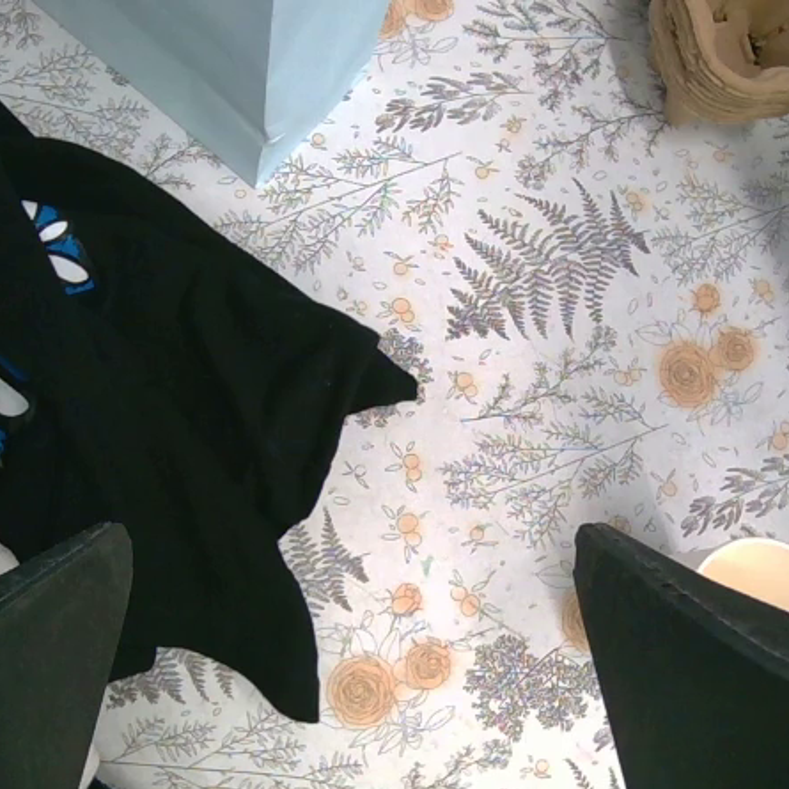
the cup at [757, 566] separation from fingertips: 0.310 metres.
L/R offset to the black garment at [204, 376]: Left: 0.086 metres.
fingertips to the black garment at [204, 376] along approach axis: 0.207 metres.
